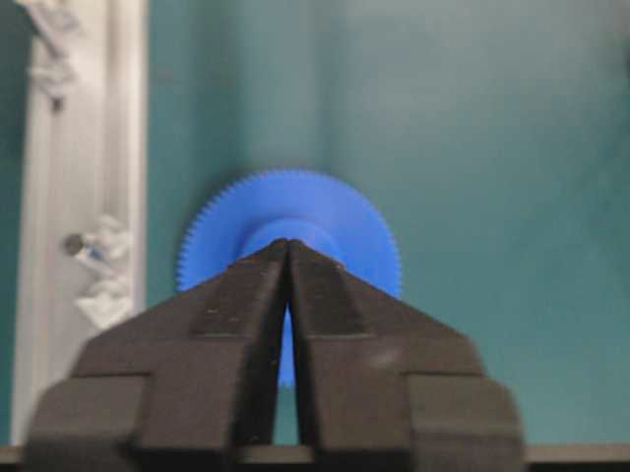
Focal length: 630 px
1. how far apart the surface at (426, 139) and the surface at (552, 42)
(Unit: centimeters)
Roughly 11.7 cm
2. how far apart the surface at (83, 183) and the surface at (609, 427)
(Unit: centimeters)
Roughly 29.7 cm
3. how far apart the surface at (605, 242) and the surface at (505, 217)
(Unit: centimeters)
Roughly 5.6 cm
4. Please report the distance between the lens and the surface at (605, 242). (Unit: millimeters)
Roughly 342 mm
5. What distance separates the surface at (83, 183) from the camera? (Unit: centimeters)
Roughly 33.4 cm
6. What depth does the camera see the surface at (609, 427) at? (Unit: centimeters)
Roughly 9.1 cm
